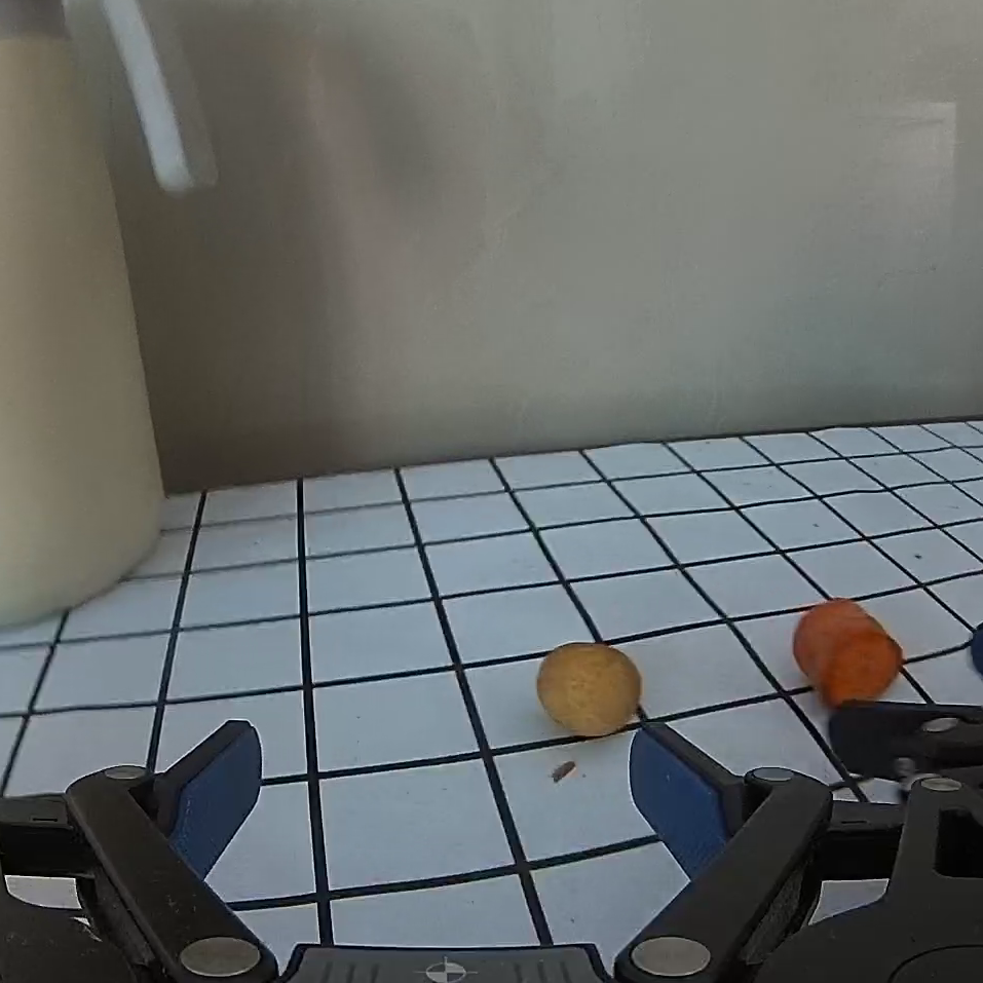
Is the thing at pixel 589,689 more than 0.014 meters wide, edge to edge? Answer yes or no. yes
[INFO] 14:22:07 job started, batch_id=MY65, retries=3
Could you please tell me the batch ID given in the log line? The batch ID in the log line is MY65.
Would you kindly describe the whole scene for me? A black gripper with blue finger pads is held open over a white surface with a black grid pattern. A small round yellowish-brown object and a stubby orange piece rest on the surface, and a tall cream-coloured container stands on the left. Behind them is a plain greyish wall or panel.
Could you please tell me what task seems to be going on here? A gripper with two open fingers seems to be getting ready to pick up a small object from the surface.
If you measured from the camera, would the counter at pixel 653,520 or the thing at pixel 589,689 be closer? thing at pixel 589,689
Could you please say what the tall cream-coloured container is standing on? The white surface with black grid lines
